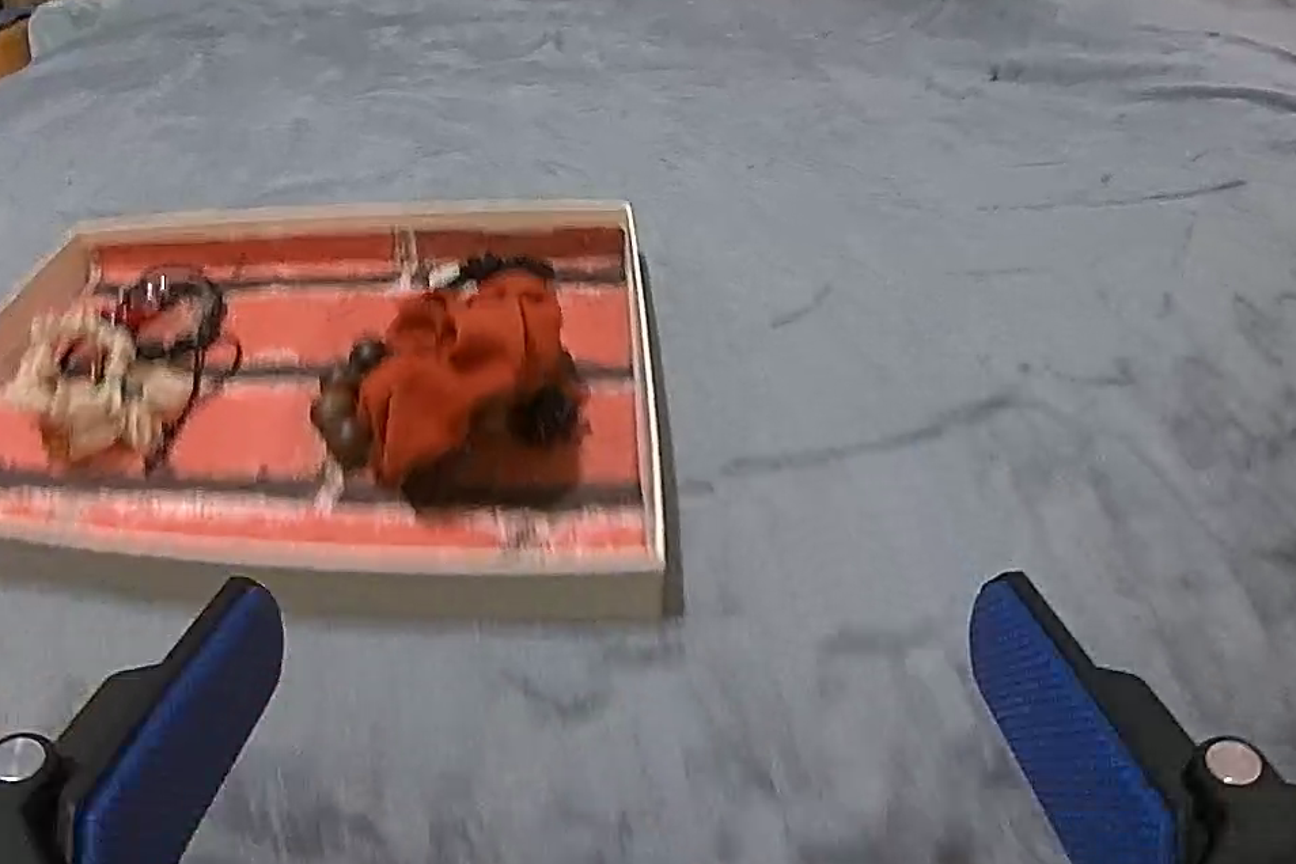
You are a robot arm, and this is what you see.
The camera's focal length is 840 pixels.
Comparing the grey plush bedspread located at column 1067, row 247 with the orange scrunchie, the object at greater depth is the grey plush bedspread.
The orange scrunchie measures 9.0 centimetres across.
